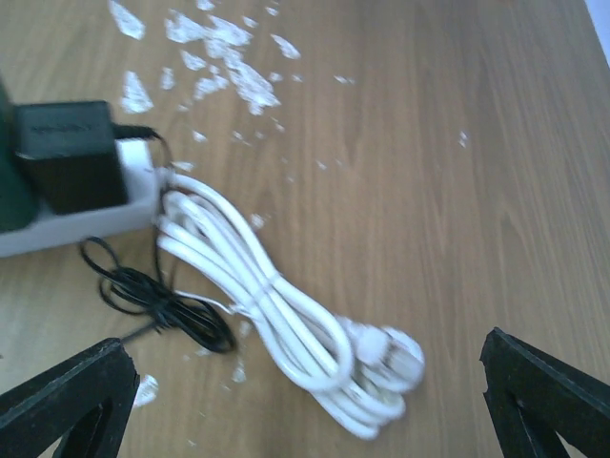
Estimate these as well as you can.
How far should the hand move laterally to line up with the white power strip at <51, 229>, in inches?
Left by 4.9 inches.
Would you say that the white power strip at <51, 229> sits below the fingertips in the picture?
No.
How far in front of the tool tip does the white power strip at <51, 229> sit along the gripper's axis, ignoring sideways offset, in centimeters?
8.9 centimeters.
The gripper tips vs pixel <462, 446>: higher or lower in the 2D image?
Higher.
